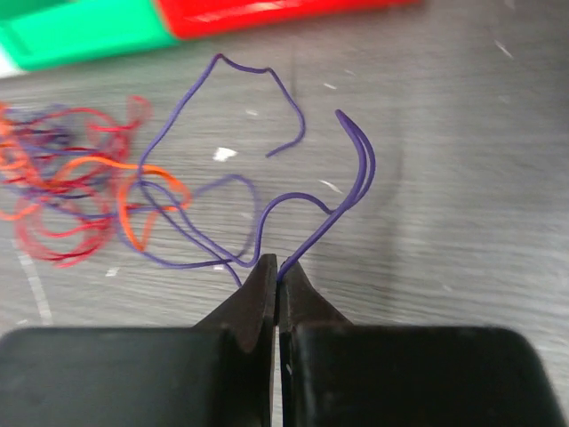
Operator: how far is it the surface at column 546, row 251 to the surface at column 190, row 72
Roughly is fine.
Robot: 0.20 m.
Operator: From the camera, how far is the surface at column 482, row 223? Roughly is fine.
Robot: 0.16 m.
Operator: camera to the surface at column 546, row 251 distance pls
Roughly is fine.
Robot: 0.15 m.
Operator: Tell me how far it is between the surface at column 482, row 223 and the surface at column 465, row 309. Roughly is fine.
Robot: 0.04 m.
